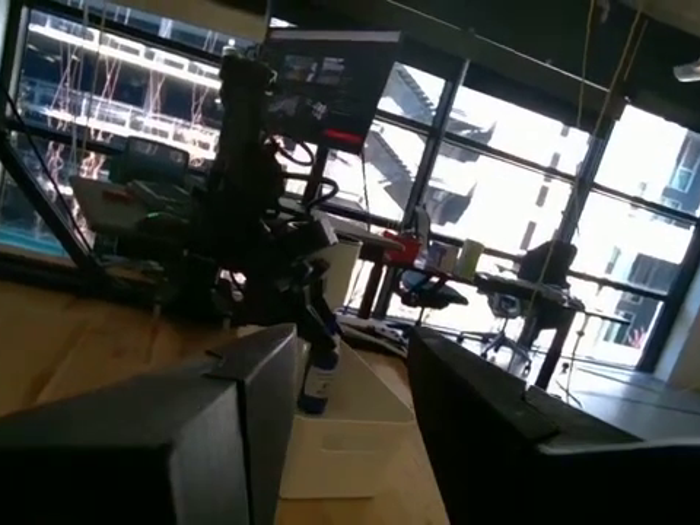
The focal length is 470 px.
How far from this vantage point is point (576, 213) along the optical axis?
4.23m

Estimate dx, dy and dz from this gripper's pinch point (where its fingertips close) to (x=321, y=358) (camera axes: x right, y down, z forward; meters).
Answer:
(-0.033, 0.083, 0.396)

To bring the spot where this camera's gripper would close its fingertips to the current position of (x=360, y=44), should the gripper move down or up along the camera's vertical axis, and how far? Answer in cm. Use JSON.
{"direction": "up", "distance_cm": 59.4}

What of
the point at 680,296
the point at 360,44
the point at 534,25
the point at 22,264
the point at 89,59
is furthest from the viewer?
the point at 680,296

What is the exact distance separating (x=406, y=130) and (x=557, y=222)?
1.57 meters

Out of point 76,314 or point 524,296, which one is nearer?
point 76,314

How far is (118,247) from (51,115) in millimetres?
2871

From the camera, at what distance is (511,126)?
3959mm

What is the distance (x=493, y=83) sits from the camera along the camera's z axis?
3.85 metres

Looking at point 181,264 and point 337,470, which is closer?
point 337,470

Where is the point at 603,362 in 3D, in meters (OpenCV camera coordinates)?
(2.350, 0.934, 4.587)

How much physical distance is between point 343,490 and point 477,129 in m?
3.85

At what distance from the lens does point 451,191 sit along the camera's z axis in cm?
396.3

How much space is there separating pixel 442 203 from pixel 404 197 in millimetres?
327

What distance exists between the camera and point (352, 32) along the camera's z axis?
50.08 inches

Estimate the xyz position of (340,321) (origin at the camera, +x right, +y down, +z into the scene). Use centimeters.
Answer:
(-2.0, 11.2, 90.0)

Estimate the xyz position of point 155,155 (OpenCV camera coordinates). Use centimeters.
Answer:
(-131.2, -72.1, 308.2)

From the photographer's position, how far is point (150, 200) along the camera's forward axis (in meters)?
1.18

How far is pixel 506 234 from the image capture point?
414.0 centimetres

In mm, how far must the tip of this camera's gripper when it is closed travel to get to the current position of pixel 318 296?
441

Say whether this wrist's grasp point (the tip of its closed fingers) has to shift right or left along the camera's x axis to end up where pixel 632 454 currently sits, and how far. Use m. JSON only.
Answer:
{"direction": "right", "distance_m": 0.023}

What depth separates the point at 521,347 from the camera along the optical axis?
368.8 centimetres

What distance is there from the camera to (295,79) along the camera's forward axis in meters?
1.33

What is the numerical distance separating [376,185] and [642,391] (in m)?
2.91

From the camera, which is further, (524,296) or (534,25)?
(534,25)

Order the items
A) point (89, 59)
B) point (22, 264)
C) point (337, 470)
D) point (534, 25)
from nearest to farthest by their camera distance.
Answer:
point (337, 470) < point (22, 264) < point (89, 59) < point (534, 25)

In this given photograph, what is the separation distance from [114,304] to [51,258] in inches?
6.20
